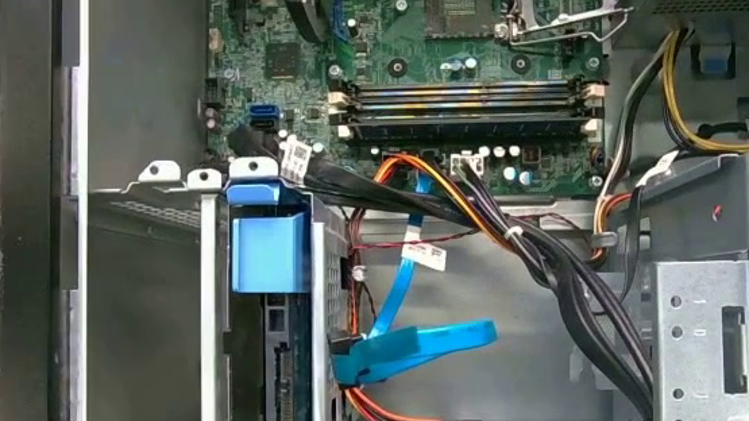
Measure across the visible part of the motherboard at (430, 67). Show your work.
True span ≈ 24.4 cm
Endpoints: (209, 61), (604, 73)
Span in the image = √((604 − 209)² + (73 − 61)²) = 395 px
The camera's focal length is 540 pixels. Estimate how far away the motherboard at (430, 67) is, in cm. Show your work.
Depth = focal length × true span / span in the image = 540 × 24.4 / 395 = 33.4 cm
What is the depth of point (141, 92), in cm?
25.8
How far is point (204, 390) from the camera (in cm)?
18.9
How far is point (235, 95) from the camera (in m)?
0.333
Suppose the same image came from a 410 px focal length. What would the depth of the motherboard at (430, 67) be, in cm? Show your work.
Depth = focal length × true span / span in the image = 410 × 24.4 / 395 = 25.3 cm
